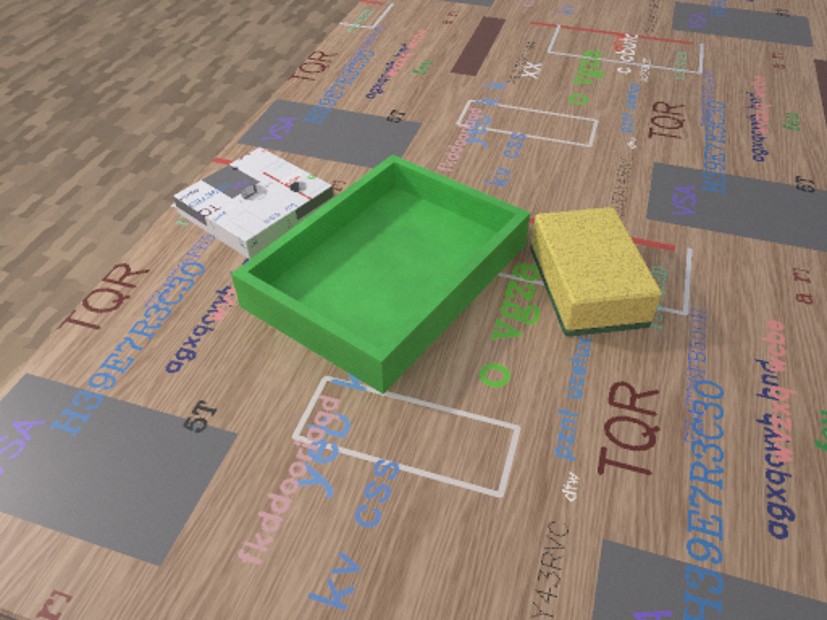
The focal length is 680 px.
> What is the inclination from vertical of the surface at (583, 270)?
about 90 degrees
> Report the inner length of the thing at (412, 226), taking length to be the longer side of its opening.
about 17.5 centimeters
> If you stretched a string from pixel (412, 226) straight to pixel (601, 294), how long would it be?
about 17.5 centimeters
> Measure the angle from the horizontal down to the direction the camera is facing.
about 46 degrees
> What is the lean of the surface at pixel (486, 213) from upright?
about 0 degrees
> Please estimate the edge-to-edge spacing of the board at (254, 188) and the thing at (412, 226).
about 2.7 centimeters
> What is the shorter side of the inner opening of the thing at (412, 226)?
about 12.3 centimeters
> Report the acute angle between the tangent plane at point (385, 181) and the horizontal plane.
about 88 degrees
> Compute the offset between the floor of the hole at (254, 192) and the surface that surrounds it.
about 0.8 centimeters
